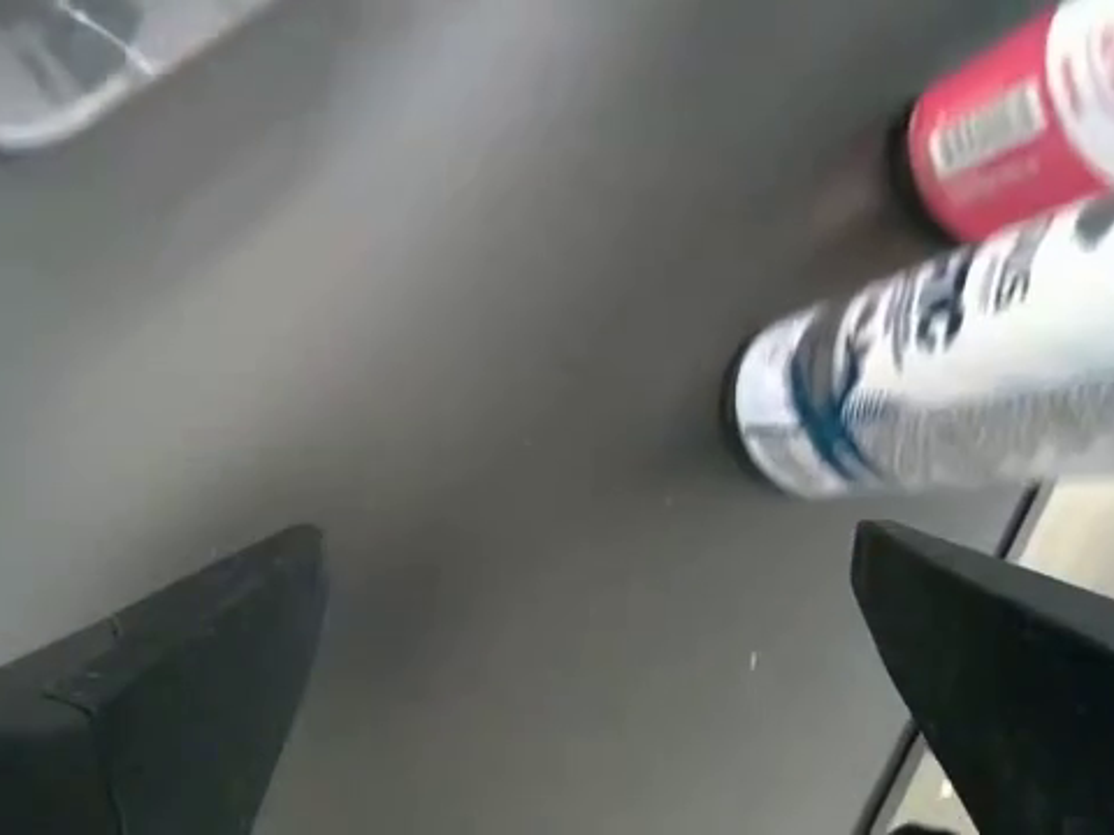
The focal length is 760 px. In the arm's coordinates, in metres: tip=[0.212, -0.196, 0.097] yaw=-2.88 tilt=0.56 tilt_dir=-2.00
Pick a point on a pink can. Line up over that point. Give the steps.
Pink can: at (1110, 91)
Spot straight below the gripper: (422, 520)
Error right in the image ≈ 0.174 m
Error up in the image ≈ 0.118 m
Image right, in the arm's axes = (cos(yaw), sin(yaw)) = (cos(-2.88), sin(-2.88)) = (-0.966, -0.259)
Image up, in the arm's axes = (-sin(yaw), cos(yaw)) = (0.259, -0.966)
Move = error right × image right + error up × image up = 0.174 × (-0.966, -0.259) + 0.118 × (0.259, -0.966) = (-0.138, -0.159) m
Goal = tip + move = (0.212, -0.196) + (-0.138, -0.159) = (0.074, -0.355) m
Length of the move = √((-0.138)² + (-0.159)²) = 0.211 m
Lined up to begin with (within 0.02 m)? 0.211 ≥ 0.02, so no
